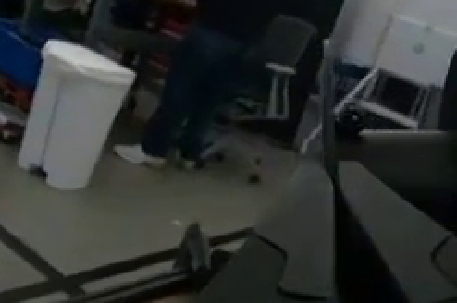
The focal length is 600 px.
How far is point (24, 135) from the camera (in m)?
2.77
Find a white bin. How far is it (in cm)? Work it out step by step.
Position in the image: (86, 82)
Opposite edges: (34, 101), (108, 134)
Span in pixels = √((108 − 34)² + (134 − 101)²) = 81 px
Physical span ≈ 35.9 cm
Depth = focal length × physical span ÷ span in pixels = 600 × 35.9 ÷ 81 = 265.9 cm
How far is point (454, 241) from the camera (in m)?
0.07
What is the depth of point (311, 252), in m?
0.07
